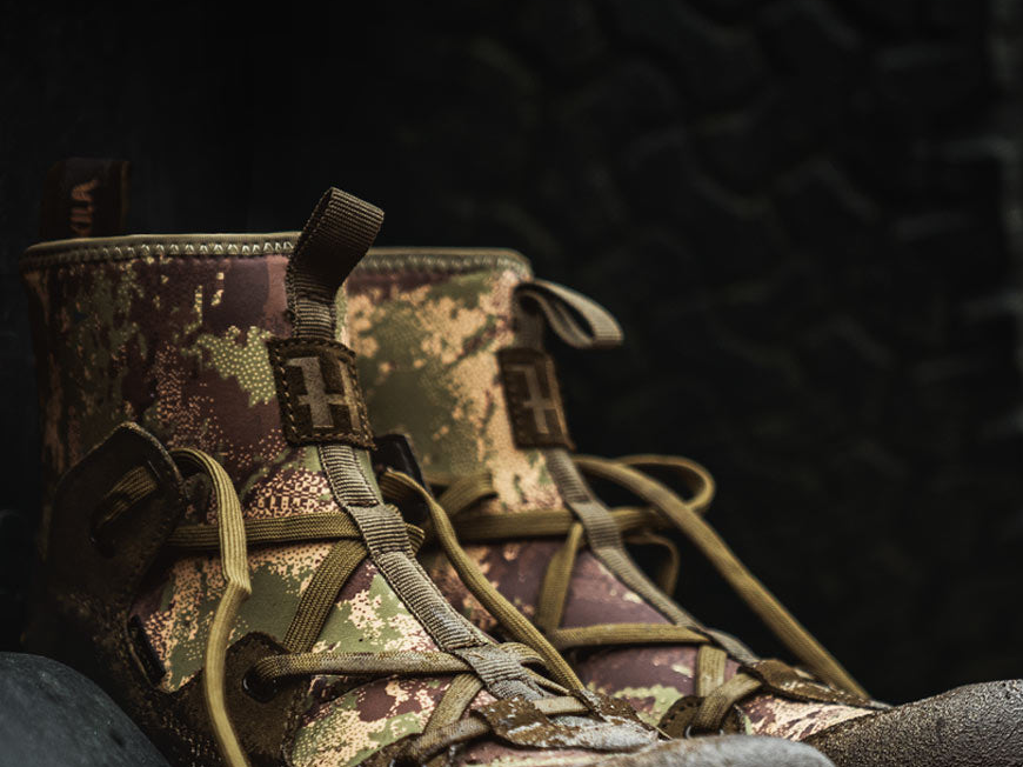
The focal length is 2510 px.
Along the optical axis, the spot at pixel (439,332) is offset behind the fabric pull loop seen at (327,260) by 0.158 m.
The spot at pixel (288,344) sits 0.990 m from the camera.
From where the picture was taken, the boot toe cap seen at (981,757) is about 0.946 m away.
